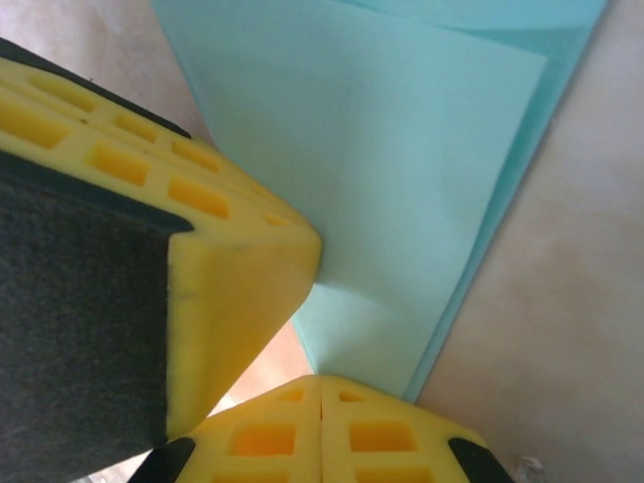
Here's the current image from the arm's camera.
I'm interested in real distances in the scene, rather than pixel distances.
The distance from the spot at pixel 243,178 to the spot at pixel 371,47 is 36 millimetres.
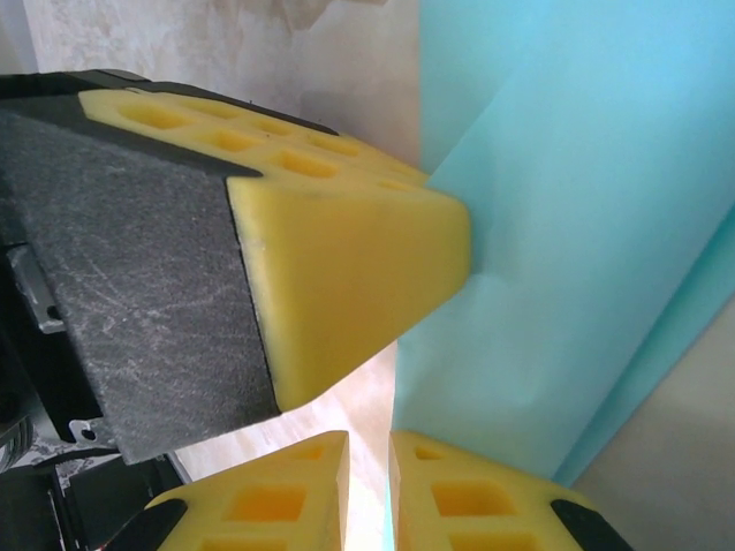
The distance from the spot at pixel 183,23 to the spot at pixel 475,455 is 168 millimetres.
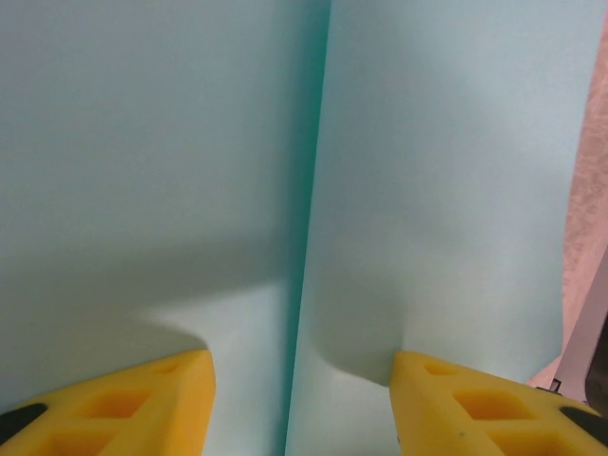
The distance from the spot at pixel 570,330 to the spot at pixel 168,295 is 601 millimetres.
